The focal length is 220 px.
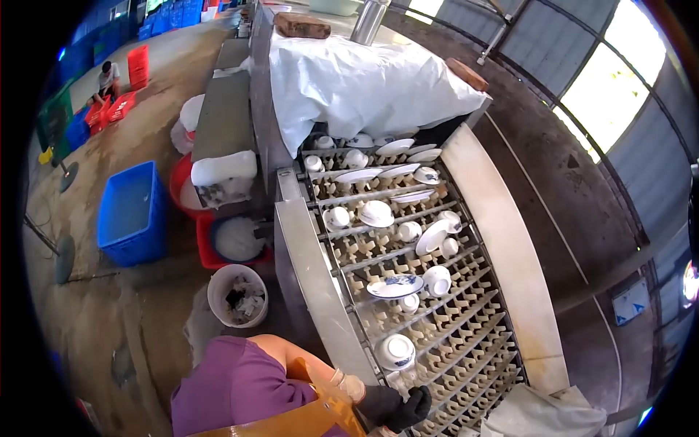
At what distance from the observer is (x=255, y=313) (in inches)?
38.96

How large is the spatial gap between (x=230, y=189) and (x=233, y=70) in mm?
1030

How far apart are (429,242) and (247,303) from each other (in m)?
0.995

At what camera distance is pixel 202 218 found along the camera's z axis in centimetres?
107.3

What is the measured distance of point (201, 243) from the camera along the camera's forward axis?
1005 mm

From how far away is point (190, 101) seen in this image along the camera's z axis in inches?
52.44

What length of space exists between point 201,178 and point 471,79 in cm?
104.4

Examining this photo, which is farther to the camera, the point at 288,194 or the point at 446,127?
the point at 446,127

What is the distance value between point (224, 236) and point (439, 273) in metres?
1.158

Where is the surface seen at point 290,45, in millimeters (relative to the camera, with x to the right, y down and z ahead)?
(-151, -340, 331)

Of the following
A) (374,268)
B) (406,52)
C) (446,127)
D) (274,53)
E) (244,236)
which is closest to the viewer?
(274,53)

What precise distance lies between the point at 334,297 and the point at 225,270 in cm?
73.5

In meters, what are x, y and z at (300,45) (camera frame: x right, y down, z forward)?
(-0.131, -0.345, 0.341)

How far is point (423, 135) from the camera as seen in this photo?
36.85 inches

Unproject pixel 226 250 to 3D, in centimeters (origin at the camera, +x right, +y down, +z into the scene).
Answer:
(-79.4, 19.1, 108.9)

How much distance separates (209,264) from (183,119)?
1453 mm

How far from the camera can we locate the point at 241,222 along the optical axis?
1.237 meters

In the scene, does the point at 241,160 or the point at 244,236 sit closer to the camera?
the point at 241,160

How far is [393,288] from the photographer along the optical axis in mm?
591

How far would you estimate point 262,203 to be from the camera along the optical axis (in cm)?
112.7

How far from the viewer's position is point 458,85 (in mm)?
582

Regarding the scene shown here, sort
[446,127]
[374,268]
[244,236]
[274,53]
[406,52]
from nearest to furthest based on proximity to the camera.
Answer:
[274,53] → [406,52] → [374,268] → [446,127] → [244,236]
